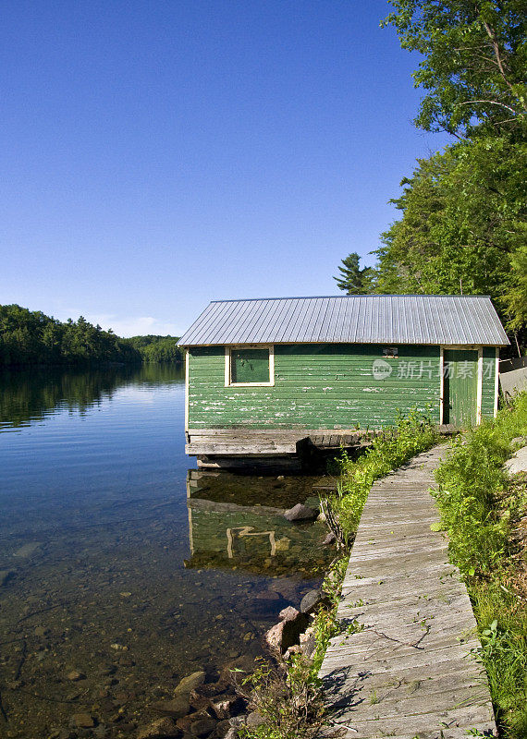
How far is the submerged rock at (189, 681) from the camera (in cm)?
578.5
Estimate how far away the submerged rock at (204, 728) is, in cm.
507.0
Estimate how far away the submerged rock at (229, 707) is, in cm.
529.3
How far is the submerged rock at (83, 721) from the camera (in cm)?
525.8
